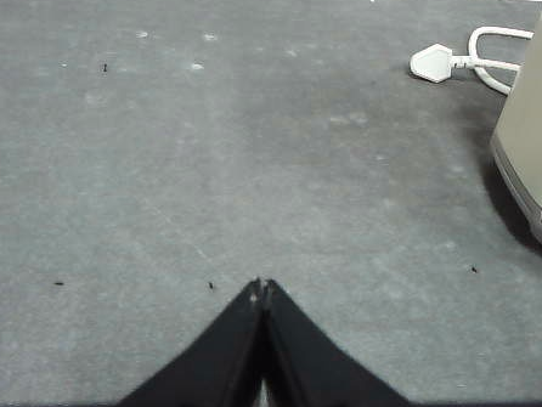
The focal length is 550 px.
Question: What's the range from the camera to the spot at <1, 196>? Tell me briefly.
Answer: Close to 30.9 cm.

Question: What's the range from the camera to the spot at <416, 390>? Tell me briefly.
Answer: Close to 24.2 cm.

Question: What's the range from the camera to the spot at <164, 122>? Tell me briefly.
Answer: Close to 39.3 cm.

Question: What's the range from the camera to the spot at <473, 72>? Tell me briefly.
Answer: Close to 53.1 cm.

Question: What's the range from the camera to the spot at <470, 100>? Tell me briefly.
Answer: Close to 48.0 cm.

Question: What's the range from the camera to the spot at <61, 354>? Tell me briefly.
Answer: Close to 23.4 cm.

